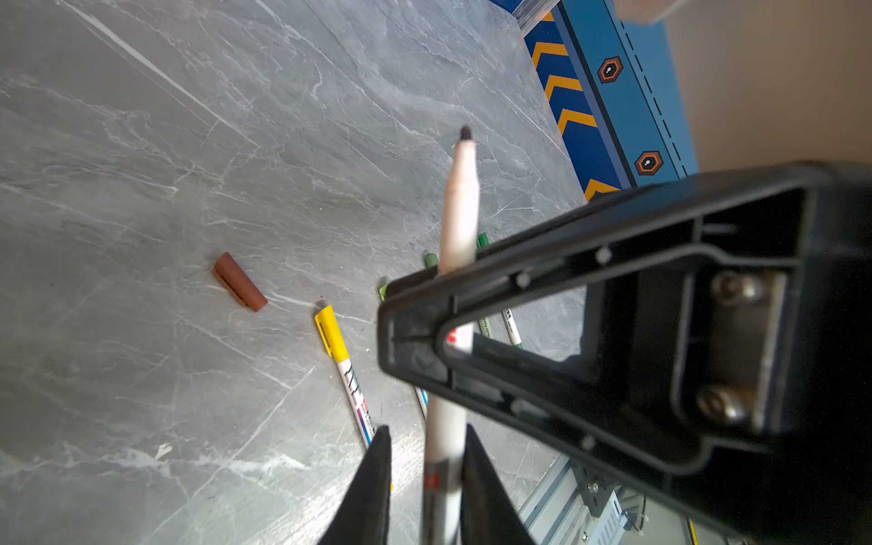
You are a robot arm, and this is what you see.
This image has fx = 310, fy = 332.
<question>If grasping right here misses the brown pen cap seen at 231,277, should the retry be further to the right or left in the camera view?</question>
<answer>left</answer>
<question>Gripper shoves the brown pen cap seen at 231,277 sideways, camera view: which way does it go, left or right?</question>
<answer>left</answer>
